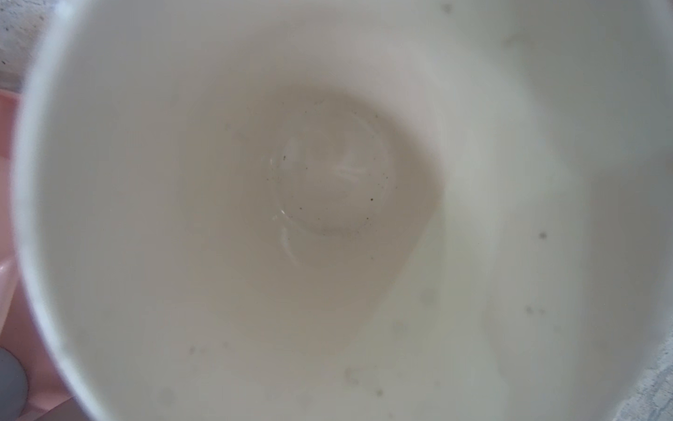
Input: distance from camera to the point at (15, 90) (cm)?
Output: 19.2 cm
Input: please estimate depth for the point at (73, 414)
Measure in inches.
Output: 7.1 in
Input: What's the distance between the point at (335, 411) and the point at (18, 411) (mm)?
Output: 263 mm
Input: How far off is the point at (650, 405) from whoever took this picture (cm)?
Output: 24.5 cm
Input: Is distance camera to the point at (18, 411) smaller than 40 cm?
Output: yes
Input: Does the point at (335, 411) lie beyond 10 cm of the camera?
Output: no
